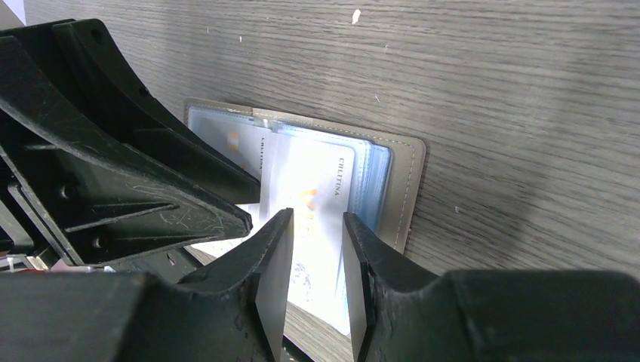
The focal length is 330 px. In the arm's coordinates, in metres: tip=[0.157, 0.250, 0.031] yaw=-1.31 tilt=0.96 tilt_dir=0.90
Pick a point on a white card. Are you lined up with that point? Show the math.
White card: pixel (307, 169)
Spot straight below the gripper: (328, 214)
Error right in the image ≈ -0.013 m
Error up in the image ≈ 0.021 m
Image right, in the arm's axes = (cos(yaw), sin(yaw)) = (cos(-1.31), sin(-1.31)) = (0.258, -0.966)
Image up, in the arm's axes = (-sin(yaw), cos(yaw)) = (0.966, 0.258)
Move = error right * image right + error up * image up = -0.013 * (0.258, -0.966) + 0.021 * (0.966, 0.258) = (0.017, 0.018) m
New position = tip + move = (0.157, 0.250) + (0.017, 0.018) = (0.174, 0.268) m
Length of the move = sqrt(0.017^2 + 0.018^2) = 0.025 m
Lined up (within 0.02 m)? 0.025 >= 0.02, so no
